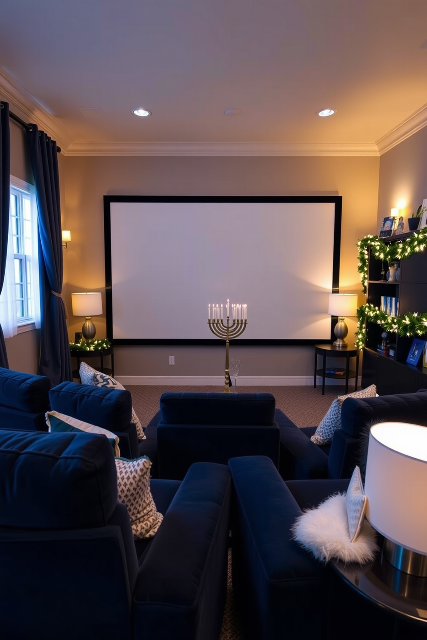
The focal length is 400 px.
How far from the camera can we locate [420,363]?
3781mm

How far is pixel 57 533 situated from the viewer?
93cm

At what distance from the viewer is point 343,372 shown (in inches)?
200

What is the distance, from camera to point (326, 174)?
524 centimetres

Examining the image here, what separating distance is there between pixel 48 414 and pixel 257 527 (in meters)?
0.86

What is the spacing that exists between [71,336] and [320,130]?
4082mm

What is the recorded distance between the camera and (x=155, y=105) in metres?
3.95

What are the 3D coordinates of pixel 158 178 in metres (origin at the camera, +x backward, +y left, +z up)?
(-5.24, 0.73, 1.86)

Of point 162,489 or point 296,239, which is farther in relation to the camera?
point 296,239

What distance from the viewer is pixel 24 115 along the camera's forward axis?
3979 millimetres

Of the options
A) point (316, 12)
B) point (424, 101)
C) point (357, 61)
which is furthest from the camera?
point (424, 101)

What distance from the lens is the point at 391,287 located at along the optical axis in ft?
16.0

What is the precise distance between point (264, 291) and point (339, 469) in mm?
3565

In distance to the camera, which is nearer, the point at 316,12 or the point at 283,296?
the point at 316,12

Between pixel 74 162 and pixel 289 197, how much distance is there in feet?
9.32

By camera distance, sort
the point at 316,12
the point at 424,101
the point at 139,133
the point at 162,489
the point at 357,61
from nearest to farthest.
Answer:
the point at 162,489 < the point at 316,12 < the point at 357,61 < the point at 424,101 < the point at 139,133

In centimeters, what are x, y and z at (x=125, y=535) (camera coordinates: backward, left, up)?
(-100, 22, -54)

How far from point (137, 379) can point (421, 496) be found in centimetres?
481

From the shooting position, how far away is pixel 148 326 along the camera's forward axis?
214 inches

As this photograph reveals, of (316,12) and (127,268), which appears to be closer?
(316,12)

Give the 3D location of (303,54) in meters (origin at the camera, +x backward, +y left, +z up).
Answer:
(-3.05, -0.68, 2.02)

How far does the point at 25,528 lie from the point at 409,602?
0.95 m

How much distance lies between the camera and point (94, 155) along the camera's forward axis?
17.0ft
